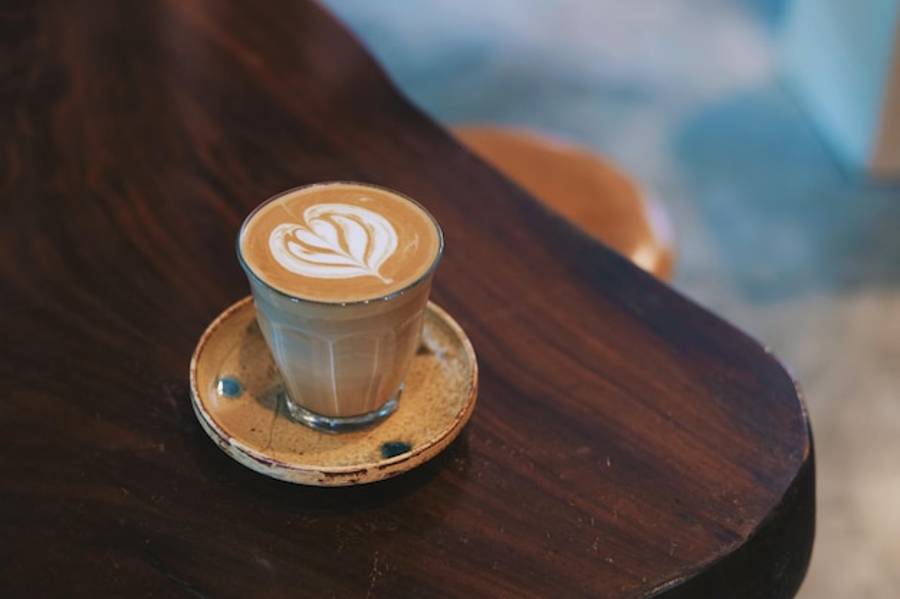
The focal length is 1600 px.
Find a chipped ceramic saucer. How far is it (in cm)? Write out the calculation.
Position in the image: (317, 453)
Endpoints: (193, 401), (472, 410)
Size in the image = sqrt((472 - 193)**2 + (410 - 401)**2) = 279 px
True size ~ 11.7 cm
Depth = focal length * true size / size in the image = 1600 * 11.7 / 279 = 67.1 cm
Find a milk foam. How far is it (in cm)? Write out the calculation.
Position in the image: (340, 243)
Endpoints: (239, 243), (442, 242)
Size in the image = sqrt((442 - 239)**2 + (243 - 242)**2) = 203 px
True size ~ 8.3 cm
Depth = focal length * true size / size in the image = 1600 * 8.3 / 203 = 65.4 cm
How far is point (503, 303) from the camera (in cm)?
74.4
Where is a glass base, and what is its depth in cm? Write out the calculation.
Position in the image: (341, 421)
Endpoints: (291, 418), (393, 412)
Size in the image = sqrt((393 - 291)**2 + (418 - 412)**2) = 102 px
True size ~ 4.3 cm
Depth = focal length * true size / size in the image = 1600 * 4.3 / 102 = 67.5 cm
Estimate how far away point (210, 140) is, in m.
0.861
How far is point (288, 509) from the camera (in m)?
0.637
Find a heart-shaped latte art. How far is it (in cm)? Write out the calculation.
Position in the image: (335, 243)
Endpoints: (269, 244), (397, 242)
Size in the image = sqrt((397 - 269)**2 + (244 - 242)**2) = 128 px
True size ~ 5.2 cm
Depth = focal length * true size / size in the image = 1600 * 5.2 / 128 = 65.0 cm
